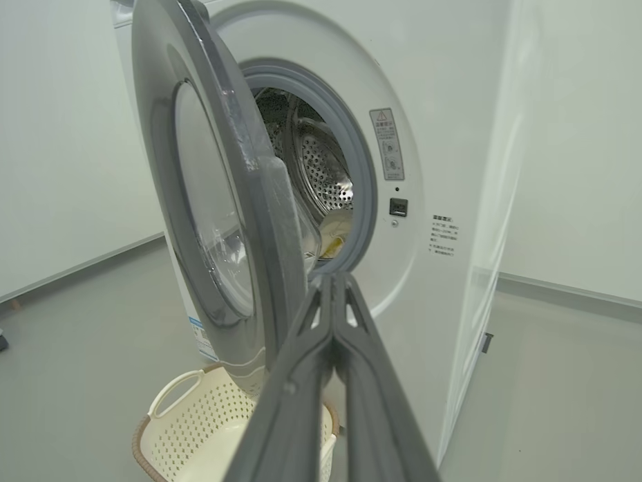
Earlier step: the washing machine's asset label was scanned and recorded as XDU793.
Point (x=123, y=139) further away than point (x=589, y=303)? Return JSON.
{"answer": true}
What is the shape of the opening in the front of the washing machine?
Round
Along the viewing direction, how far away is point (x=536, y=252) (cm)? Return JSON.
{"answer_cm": 92.9}
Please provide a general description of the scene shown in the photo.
A white front-loading washing machine stands on a grey floor with its round door open, revealing a perforated metal interior. A cream-coloured basket with a brown rim sits on the floor below the door. The gripper's grey jaws extend into the view from the bottom, and plain white walls are visible behind.
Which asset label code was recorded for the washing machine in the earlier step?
XDU793
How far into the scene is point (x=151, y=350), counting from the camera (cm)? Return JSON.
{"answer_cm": 90.5}
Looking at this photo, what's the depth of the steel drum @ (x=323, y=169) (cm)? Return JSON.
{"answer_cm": 79.9}
